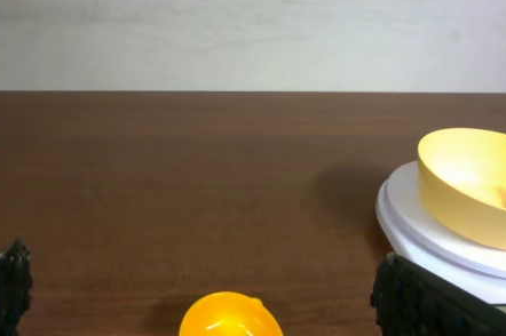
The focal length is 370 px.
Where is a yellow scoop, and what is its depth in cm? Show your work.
Pixel: (227, 320)
Opposite edges: (183, 318), (274, 318)
Span in pixels = 274 - 183 = 91 px
Real span ~ 5.7 cm
Distance = focal length * real span / span in pixels = 370 * 5.7 / 91 = 23.2 cm
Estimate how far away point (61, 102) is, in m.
0.582
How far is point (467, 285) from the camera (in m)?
0.266
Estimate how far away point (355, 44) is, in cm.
58.8
